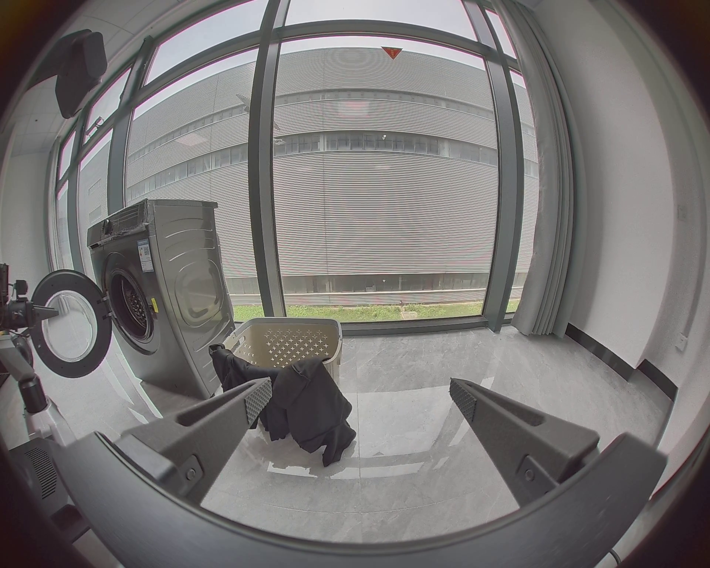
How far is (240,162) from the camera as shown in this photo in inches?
35.90

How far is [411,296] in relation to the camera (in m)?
1.22

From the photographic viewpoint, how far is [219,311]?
795 millimetres

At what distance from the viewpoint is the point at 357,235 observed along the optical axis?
1.09 meters

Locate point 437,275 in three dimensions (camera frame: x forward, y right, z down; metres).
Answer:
(1.185, 0.530, -0.055)

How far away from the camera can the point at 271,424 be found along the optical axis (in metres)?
0.47

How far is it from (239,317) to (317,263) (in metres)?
0.71

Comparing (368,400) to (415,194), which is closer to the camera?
(368,400)

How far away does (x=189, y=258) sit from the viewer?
605 millimetres

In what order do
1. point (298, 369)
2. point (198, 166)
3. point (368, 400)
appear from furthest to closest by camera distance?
point (198, 166) → point (368, 400) → point (298, 369)

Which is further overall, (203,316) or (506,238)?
(506,238)

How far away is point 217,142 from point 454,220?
156.2cm

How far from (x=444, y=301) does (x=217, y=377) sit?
139.4cm

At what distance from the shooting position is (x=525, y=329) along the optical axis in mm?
1026

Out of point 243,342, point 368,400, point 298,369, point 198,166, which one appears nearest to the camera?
point 298,369

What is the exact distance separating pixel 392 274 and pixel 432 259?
272 millimetres

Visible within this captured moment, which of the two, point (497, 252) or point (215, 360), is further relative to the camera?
point (497, 252)

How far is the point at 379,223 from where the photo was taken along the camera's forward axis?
3.510 feet

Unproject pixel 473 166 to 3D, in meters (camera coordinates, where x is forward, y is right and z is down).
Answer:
(0.962, 0.733, -0.731)

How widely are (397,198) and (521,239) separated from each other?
0.94 m

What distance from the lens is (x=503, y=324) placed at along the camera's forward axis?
1223 millimetres

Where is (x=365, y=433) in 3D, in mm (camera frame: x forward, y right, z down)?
(580, 35, 534)

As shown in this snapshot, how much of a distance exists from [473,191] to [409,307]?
2.834ft
